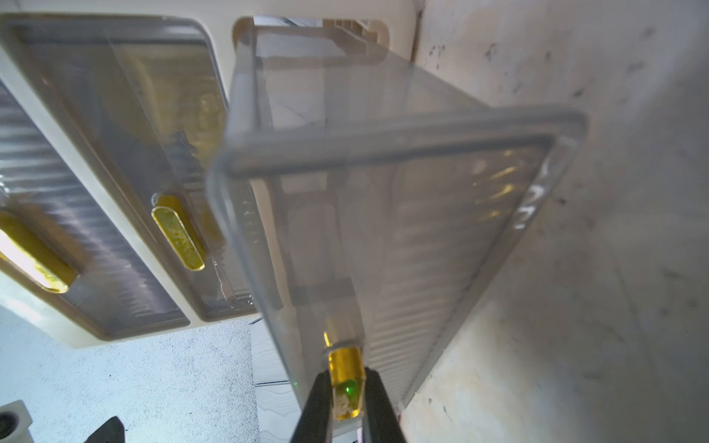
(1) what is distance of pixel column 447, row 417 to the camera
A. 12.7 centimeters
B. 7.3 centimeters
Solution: A
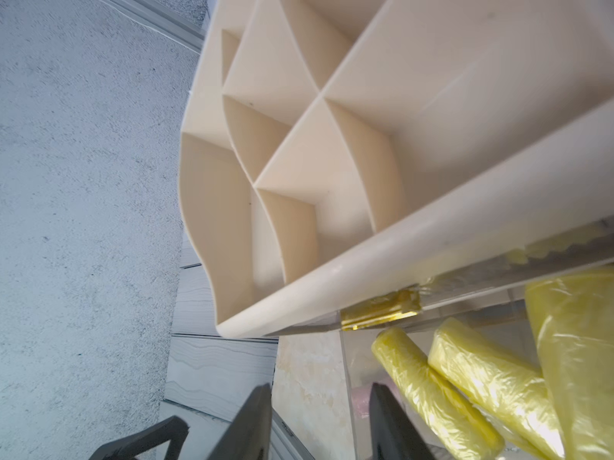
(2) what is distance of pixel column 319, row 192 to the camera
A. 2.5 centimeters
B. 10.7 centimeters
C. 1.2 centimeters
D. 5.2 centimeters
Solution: B
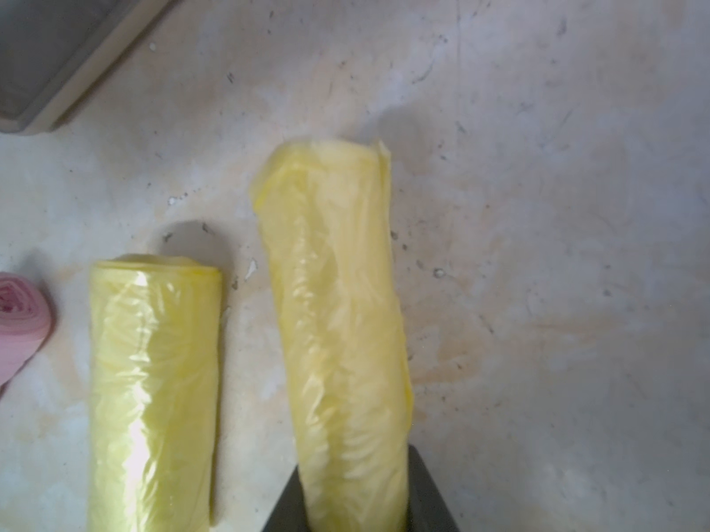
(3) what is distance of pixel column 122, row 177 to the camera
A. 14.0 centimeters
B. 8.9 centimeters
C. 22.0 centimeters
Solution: A
